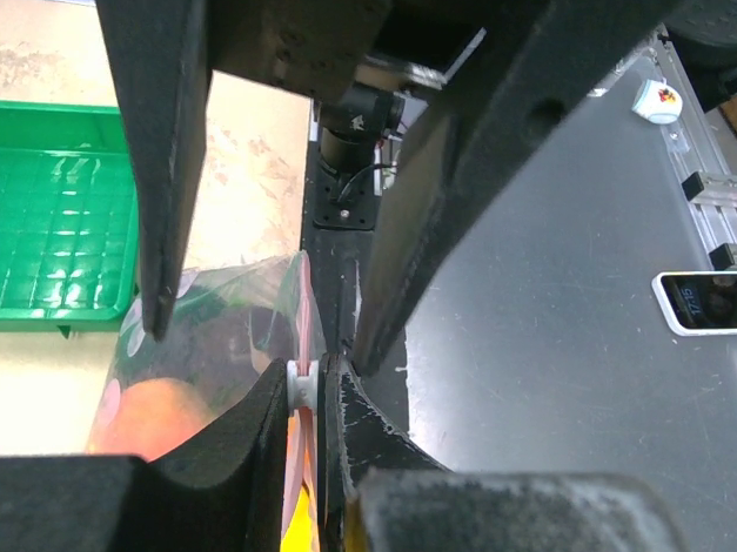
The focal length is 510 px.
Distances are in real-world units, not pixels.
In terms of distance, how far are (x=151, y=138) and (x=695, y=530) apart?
0.58 metres

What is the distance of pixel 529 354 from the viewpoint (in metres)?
0.53

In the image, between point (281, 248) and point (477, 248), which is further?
point (477, 248)

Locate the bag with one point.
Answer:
[210,321]

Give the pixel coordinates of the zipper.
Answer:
[306,302]

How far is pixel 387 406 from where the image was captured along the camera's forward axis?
1.557ft

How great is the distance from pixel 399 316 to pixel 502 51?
5.9cm

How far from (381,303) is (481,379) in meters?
0.41

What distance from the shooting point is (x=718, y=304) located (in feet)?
1.97

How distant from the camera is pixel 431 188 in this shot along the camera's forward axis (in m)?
0.11

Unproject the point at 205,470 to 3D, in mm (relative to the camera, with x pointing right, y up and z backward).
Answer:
(-22, -27, -67)

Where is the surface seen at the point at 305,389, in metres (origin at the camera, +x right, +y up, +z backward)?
(-0.015, -0.027, -0.118)

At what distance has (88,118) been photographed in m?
0.51

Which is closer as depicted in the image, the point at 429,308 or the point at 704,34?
the point at 429,308

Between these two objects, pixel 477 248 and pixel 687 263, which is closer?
pixel 477 248

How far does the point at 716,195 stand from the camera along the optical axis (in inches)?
27.22

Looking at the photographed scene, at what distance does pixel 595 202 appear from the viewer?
656 mm

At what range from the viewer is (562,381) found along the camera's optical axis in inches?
20.64

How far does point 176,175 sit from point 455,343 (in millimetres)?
450
